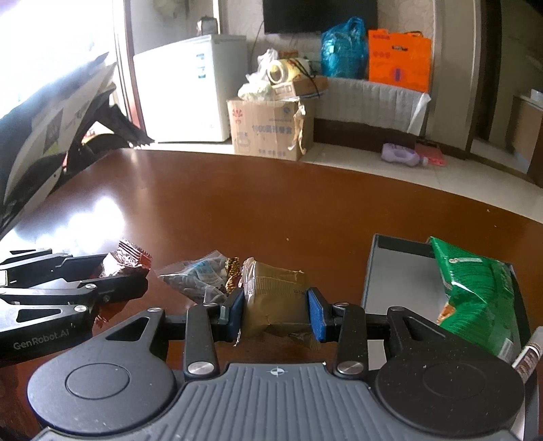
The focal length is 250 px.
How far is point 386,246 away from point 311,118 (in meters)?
1.526

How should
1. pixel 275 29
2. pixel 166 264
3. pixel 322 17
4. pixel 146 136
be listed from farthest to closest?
pixel 275 29, pixel 322 17, pixel 146 136, pixel 166 264

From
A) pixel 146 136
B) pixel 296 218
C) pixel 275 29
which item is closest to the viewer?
pixel 296 218

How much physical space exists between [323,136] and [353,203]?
5.195 feet

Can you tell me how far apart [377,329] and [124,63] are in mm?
2631

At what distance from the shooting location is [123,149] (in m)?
0.641

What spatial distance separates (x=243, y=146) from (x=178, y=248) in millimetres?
1472

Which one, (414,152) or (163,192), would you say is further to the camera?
(414,152)

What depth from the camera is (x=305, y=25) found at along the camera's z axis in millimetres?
1523

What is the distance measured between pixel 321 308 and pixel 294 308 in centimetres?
2.8

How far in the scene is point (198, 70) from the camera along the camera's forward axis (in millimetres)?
1503

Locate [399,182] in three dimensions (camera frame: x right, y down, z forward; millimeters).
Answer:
(210, -87, 399)

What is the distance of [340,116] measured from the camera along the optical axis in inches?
63.95

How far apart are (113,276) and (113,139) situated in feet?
4.444

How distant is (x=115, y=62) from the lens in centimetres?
84.9

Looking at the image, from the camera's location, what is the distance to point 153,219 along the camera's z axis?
0.344 m

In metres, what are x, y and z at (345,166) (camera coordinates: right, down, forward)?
(0.413, -0.401, 1.477)

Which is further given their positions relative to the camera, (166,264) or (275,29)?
(275,29)

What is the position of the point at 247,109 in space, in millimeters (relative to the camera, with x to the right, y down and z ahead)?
(-193, -770, 1442)

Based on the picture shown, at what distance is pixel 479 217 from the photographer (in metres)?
0.315

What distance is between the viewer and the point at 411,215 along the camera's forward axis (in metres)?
0.325

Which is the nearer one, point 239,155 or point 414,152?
point 239,155

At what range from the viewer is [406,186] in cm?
38.7
